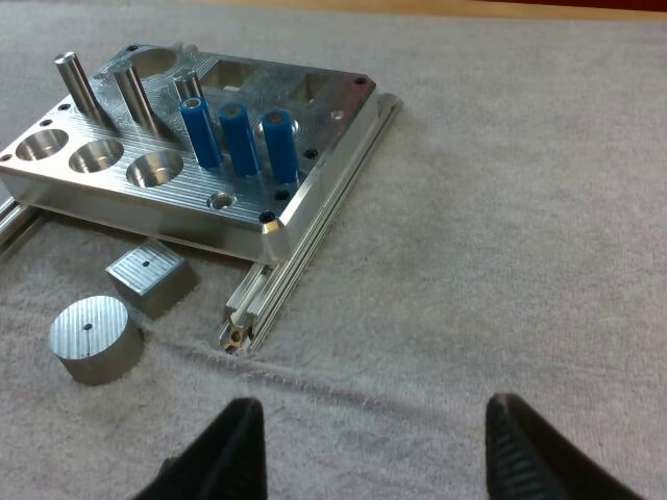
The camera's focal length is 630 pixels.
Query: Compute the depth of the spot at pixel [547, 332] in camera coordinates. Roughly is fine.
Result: About 39 cm.
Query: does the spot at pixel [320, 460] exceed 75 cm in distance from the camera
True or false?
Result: False.
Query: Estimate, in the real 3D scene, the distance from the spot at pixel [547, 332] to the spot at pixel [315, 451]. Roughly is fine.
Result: About 16 cm.
